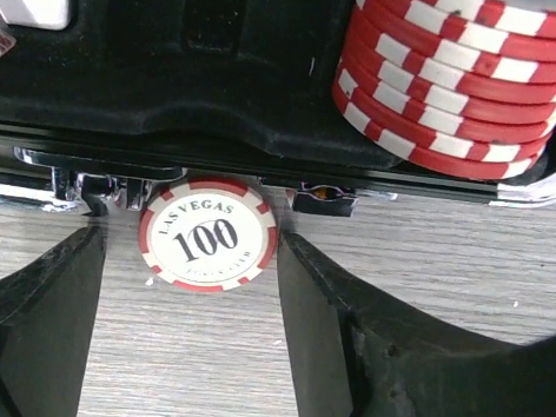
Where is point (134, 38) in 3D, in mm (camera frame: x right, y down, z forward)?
(-29, -34, 98)

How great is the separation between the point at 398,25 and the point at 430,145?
2.0cm

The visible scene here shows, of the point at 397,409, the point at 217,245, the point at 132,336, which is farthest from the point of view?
the point at 132,336

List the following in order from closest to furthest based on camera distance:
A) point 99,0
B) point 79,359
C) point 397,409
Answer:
point 397,409 → point 99,0 → point 79,359

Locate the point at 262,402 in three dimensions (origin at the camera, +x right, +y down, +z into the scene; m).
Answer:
(-0.007, 0.072, 0.194)

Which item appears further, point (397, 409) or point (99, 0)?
point (99, 0)

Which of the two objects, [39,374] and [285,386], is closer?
[39,374]

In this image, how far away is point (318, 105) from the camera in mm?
97

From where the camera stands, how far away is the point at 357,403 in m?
0.079

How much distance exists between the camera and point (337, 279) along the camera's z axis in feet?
0.353

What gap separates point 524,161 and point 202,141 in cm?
5.6

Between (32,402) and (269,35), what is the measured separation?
8.4cm

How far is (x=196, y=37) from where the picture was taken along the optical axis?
108mm

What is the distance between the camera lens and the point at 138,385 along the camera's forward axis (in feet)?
0.600

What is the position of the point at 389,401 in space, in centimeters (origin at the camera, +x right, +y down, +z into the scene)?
(1.3, 2.4, 6.8)

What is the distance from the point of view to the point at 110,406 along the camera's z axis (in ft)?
0.617

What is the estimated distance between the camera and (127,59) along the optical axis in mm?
96

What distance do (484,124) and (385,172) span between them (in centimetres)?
2.1

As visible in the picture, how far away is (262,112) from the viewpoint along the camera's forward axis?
9.2cm

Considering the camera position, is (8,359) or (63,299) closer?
(8,359)

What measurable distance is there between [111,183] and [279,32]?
0.154ft

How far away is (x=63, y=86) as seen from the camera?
0.272 ft
